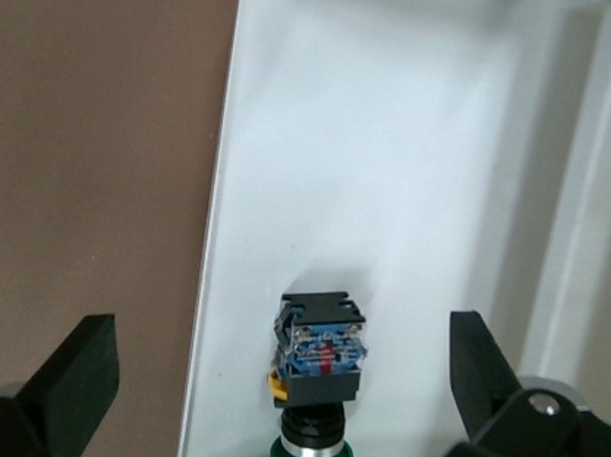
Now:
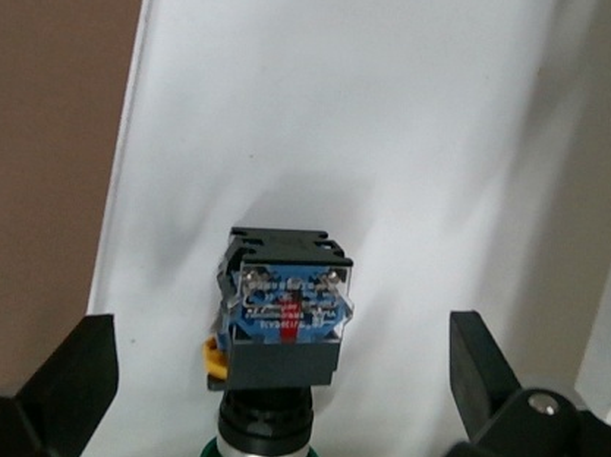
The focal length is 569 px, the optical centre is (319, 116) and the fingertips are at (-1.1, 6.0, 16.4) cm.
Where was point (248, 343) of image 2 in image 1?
[299, 376]
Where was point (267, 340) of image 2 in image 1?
[312, 374]
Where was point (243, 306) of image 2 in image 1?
[295, 353]
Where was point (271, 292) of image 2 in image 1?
[313, 342]
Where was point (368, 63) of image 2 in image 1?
[371, 177]
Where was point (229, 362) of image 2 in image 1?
[288, 389]
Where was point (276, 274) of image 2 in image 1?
[315, 330]
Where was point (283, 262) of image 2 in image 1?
[319, 323]
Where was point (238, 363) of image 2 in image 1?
[293, 390]
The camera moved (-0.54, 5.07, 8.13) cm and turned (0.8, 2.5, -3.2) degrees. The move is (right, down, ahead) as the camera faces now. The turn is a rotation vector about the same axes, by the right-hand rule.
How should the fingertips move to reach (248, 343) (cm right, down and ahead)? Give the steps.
In image 1: (299, 376)
Lens distortion: small
With the camera's turn undone = (299, 376) rotated by (-0.8, -2.5, 3.2) degrees = (259, 384)
Disparity in y = 384 - 343 = 41 px
Pixels from centre = 384 - 116 = 268 px
Depth = (focal length * move down - pixels from centre * move ahead) / disparity = (569 * 5.07 - 268 * 8.13) / 41 = (2884.83 - 2178.84) / 41 = 705.99 / 41 = 17.2 cm
Right of the camera = (x - centre x) * depth / focal length = (248 - 319) * 17.2 / 569 = -2.1 cm
Down from the camera = (y - centre y) * depth / focal length = (343 - 116) * 17.2 / 569 = 6.9 cm
From the fingertips = (right, down, depth) - fingertips = (-2.1, 6.9, 17.2) - (-1.1, 6.0, 16.4) = (-1.0, 0.9, 0.8) cm
Between the fingers? maybe
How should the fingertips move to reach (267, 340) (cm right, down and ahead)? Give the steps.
In image 1: (312, 374)
Lens distortion: small
With the camera's turn undone = (312, 374) rotated by (-0.8, -2.5, 3.2) degrees = (272, 383)
Disparity in y = 383 - 340 = 43 px
Pixels from centre = 383 - 116 = 267 px
Depth = (focal length * move down - pixels from centre * move ahead) / disparity = (569 * 5.07 - 267 * 8.13) / 43 = (2884.83 - 2170.71) / 43 = 714.12 / 43 = 16.6 cm
Right of the camera = (x - centre x) * depth / focal length = (267 - 319) * 16.6 / 569 = -1.5 cm
Down from the camera = (y - centre y) * depth / focal length = (340 - 116) * 16.6 / 569 = 6.5 cm
From the fingertips = (right, down, depth) - fingertips = (-1.5, 6.5, 16.6) - (-1.1, 6.0, 16.4) = (-0.4, 0.5, 0.2) cm
Between the fingers? yes
